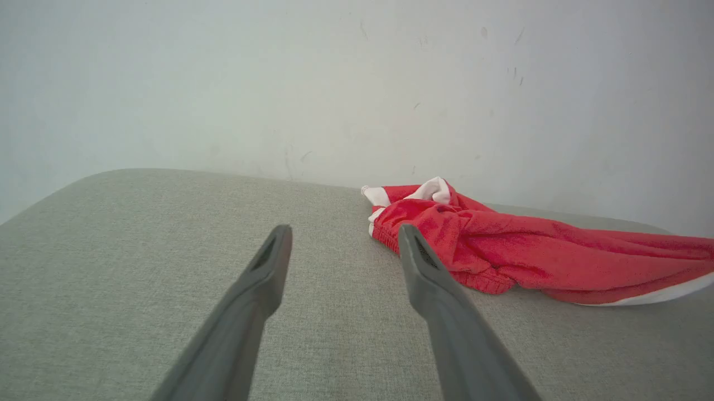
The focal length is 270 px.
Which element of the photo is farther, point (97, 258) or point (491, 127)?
point (491, 127)

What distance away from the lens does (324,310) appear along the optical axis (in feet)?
0.72

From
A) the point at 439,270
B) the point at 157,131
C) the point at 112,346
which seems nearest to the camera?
the point at 439,270

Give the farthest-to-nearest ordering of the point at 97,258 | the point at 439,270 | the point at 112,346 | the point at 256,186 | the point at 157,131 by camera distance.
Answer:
the point at 157,131
the point at 256,186
the point at 97,258
the point at 112,346
the point at 439,270

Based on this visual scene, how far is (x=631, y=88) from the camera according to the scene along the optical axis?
1.627ft

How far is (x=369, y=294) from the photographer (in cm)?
24.0

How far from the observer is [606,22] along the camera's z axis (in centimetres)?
43.9

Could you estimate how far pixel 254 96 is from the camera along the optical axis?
497mm

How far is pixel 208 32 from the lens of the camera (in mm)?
441

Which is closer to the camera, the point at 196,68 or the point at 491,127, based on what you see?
the point at 196,68

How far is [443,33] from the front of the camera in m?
0.45

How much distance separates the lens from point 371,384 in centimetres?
18.0

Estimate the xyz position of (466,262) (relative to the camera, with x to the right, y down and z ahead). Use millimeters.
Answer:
(106, 47, 265)

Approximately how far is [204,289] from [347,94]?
40.9cm

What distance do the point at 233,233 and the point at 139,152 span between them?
0.43 meters

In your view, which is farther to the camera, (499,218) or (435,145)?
(435,145)

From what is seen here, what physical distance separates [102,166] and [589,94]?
39.25 inches

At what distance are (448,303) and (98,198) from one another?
43.5 cm

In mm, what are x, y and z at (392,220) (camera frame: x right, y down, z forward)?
(39, 8, 292)

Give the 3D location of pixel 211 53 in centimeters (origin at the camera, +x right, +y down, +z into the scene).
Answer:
(-24.8, -27.5, 45.7)

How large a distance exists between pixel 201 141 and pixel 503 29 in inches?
23.21

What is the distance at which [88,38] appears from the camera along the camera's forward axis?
1.426 feet

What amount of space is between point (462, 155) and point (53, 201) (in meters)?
0.66
